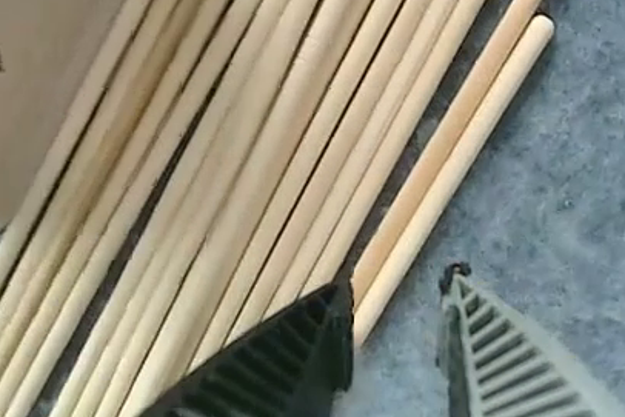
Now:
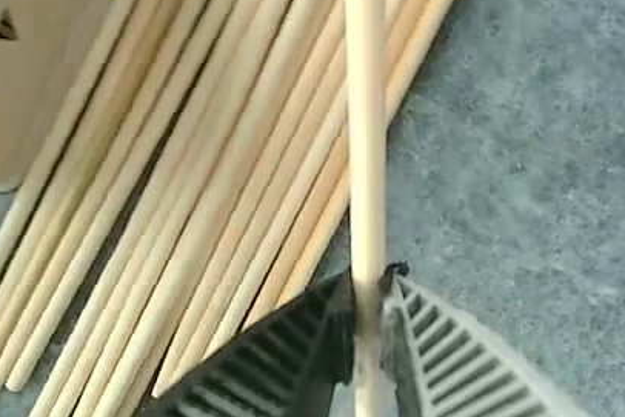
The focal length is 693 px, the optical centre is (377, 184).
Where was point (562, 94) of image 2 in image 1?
[617, 123]
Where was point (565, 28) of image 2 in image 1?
[619, 50]
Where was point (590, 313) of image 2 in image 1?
out of view
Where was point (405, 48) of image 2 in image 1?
[440, 73]
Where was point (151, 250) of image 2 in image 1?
[153, 299]
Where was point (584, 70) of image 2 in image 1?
out of view
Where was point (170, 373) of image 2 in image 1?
out of view
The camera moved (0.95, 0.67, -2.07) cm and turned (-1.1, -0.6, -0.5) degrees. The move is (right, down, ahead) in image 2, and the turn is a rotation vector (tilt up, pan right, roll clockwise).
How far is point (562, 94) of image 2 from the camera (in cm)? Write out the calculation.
Same point in image 1: (617, 123)
Lens distortion: small
Corrected for the turn = (617, 123) rotated by (1.1, 0.6, 0.5) degrees = (626, 111)
Parallax in x = 626 - 562 = 64 px
Pixels from centre = 626 - 377 = 249 px
Depth = (focal length · move right - pixels from centre · move ahead) / parallax = (693 · 0.95 - 249 · (-2.07)) / 64 = (658.35 - (-515.43)) / 64 = 1173.78 / 64 = 18.3 cm
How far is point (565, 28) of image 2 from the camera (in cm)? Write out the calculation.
Same point in image 1: (619, 50)
Lens distortion: small
Corrected for the turn = (619, 50) rotated by (1.1, 0.6, 0.5) degrees = (629, 38)
Parallax in x = 629 - 565 = 64 px
Pixels from centre = 629 - 377 = 252 px
Depth = (focal length · move right - pixels from centre · move ahead) / parallax = (693 · 0.95 - 252 · (-2.07)) / 64 = (658.35 - (-521.64)) / 64 = 1179.99 / 64 = 18.4 cm
